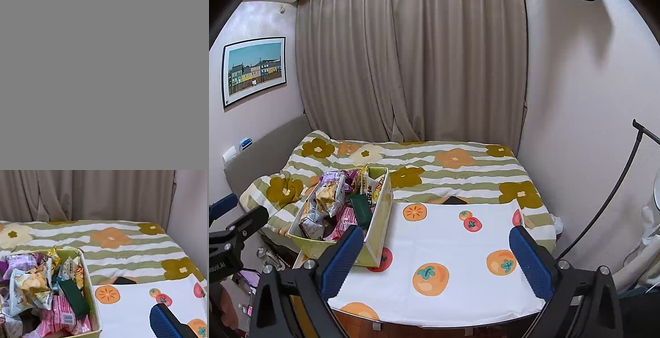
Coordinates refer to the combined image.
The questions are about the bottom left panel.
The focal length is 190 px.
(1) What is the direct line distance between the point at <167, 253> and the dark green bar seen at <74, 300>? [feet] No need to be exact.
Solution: 3 feet.
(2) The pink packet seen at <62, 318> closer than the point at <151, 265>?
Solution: Yes.
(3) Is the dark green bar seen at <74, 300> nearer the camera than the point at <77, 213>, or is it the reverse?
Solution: The dark green bar seen at <74, 300>.
